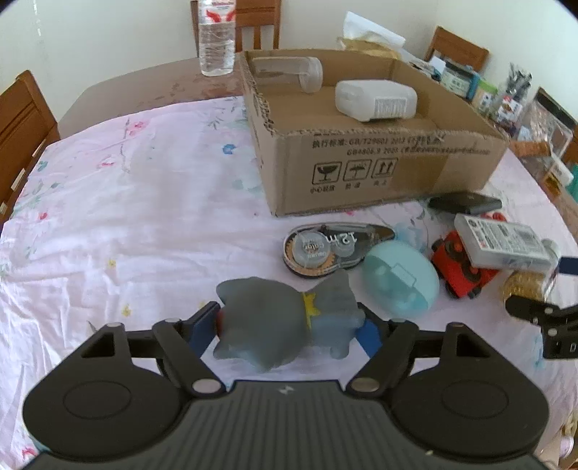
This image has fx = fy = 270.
<question>What distance separates the point at (x=279, y=41) from the camera?
A) 13 inches
B) 23 inches
C) 40 inches</question>
<answer>C</answer>
<question>What distance separates the grey toy at (x=285, y=318) from the camera?
A) 11 inches
B) 52 inches
C) 24 inches
D) 5 inches</question>
<answer>D</answer>
<question>What distance separates the point at (x=311, y=200) from the camera?
A) 8 inches
B) 17 inches</question>
<answer>A</answer>
<question>What distance separates the cardboard box at (x=379, y=159) from the camera?
A) 4 inches
B) 3 inches
C) 7 inches
D) 12 inches</question>
<answer>C</answer>
<question>What distance separates the point at (x=384, y=281) from the camera?
A) 4 inches
B) 7 inches</question>
<answer>B</answer>
<question>What distance separates the point at (x=431, y=311) from the camera?
A) 3 inches
B) 30 inches
C) 14 inches
D) 7 inches</question>
<answer>D</answer>
<question>Who is nearer to the camera, the point at (x=328, y=422) or the point at (x=82, y=163)?
A) the point at (x=328, y=422)
B) the point at (x=82, y=163)</question>
<answer>A</answer>
